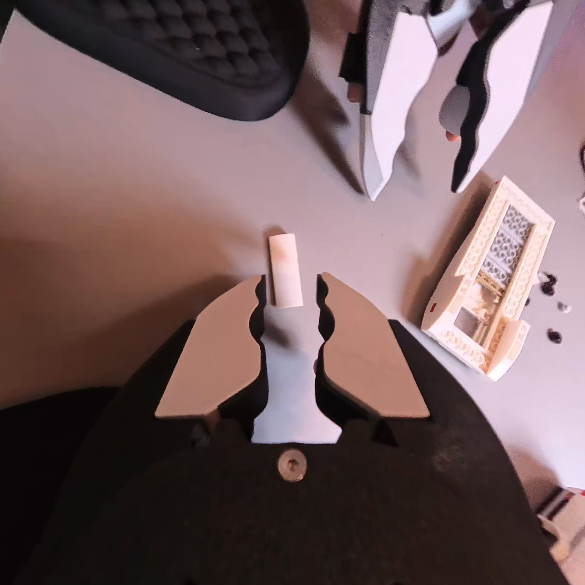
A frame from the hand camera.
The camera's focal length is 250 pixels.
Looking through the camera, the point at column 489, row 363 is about 18 cm away.
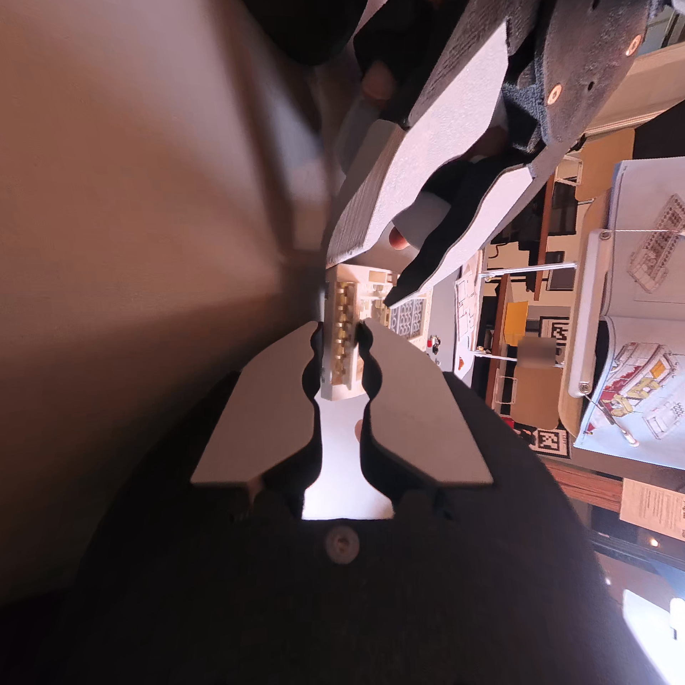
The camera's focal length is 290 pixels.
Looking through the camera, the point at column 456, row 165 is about 15 cm away.
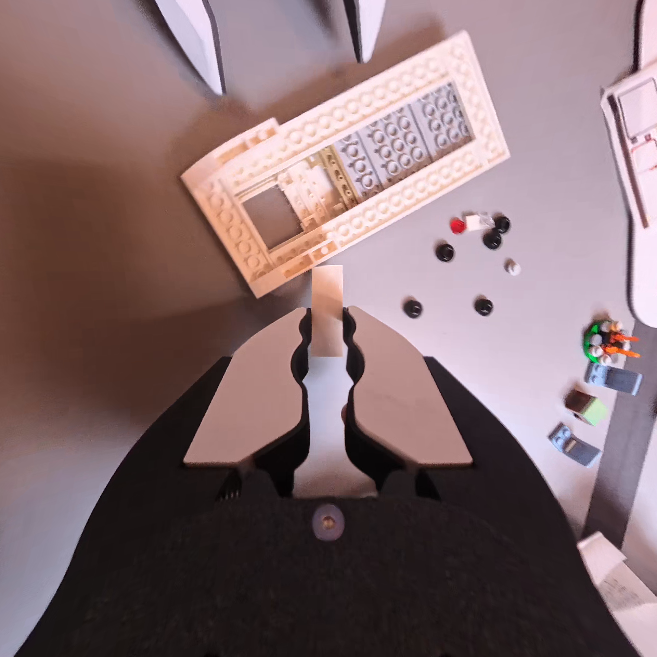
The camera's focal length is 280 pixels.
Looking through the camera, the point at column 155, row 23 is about 13 cm away.
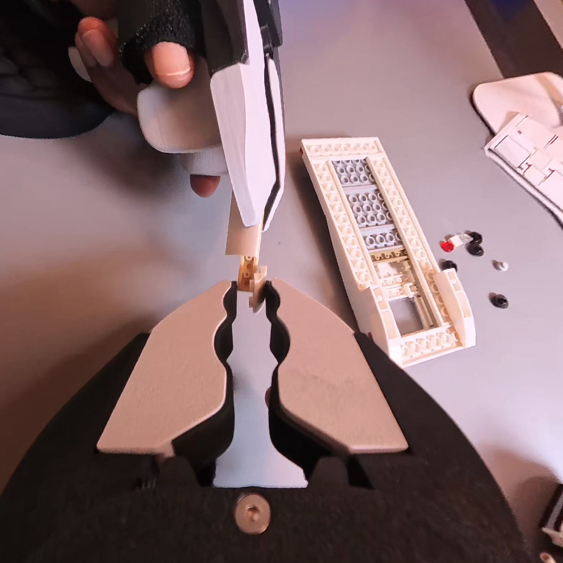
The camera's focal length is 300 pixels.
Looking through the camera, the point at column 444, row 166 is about 28 cm away.
